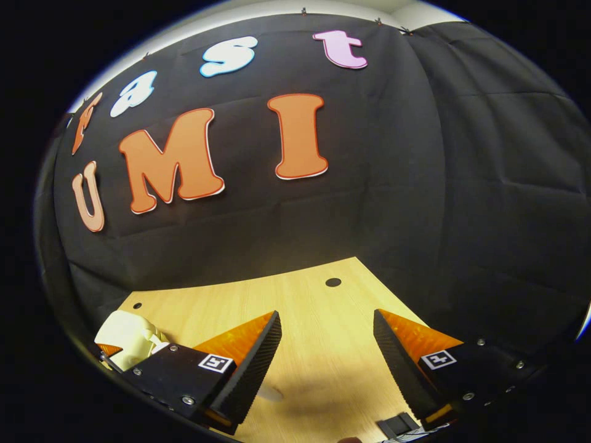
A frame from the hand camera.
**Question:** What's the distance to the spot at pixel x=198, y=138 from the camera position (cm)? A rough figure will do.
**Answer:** 48 cm

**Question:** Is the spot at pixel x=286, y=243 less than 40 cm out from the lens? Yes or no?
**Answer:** no

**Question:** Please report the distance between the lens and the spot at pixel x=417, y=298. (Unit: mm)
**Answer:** 728 mm

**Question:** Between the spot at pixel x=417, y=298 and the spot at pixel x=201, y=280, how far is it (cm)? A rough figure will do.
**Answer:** 93 cm

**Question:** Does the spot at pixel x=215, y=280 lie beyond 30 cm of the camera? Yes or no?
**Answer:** yes

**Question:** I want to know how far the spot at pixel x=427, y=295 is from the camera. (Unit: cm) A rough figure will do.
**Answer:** 70 cm

